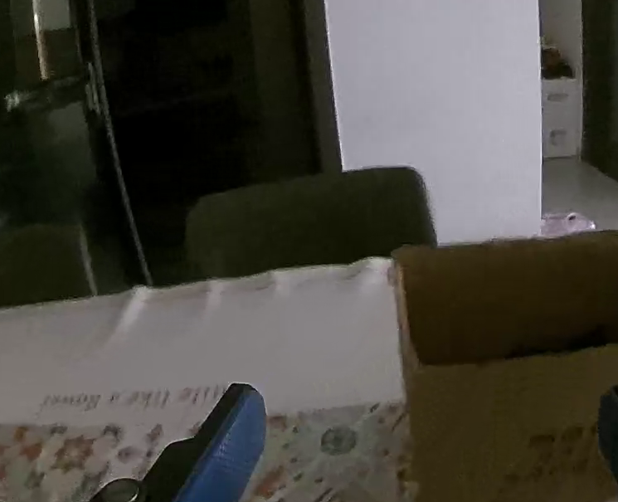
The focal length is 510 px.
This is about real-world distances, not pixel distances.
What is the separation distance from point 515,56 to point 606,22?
6.817 ft

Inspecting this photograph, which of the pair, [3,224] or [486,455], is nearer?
[486,455]

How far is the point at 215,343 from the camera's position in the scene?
0.586 metres

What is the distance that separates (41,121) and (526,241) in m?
1.652

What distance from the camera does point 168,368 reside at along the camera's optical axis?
55.4 cm

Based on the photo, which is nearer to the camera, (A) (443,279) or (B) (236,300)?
(A) (443,279)

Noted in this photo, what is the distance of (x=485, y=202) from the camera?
1.460 metres

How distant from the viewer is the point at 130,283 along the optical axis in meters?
1.740

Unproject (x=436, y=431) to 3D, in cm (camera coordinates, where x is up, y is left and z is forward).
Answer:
(-9.8, -6.6, 25.9)

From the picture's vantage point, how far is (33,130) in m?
1.541

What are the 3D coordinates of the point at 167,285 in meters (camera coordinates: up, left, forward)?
(-0.117, 0.511, 1.775)

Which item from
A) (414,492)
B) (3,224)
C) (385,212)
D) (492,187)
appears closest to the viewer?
(414,492)

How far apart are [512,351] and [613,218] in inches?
93.80

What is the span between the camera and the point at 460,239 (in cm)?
151.0

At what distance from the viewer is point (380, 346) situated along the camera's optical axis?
522 mm

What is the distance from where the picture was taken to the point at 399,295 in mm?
316

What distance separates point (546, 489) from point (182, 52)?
5.054 ft

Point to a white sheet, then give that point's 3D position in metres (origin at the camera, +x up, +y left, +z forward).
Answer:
[139,356], at (-0.123, 0.209, 0.586)

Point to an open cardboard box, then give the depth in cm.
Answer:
(571, 364), 22.9 cm
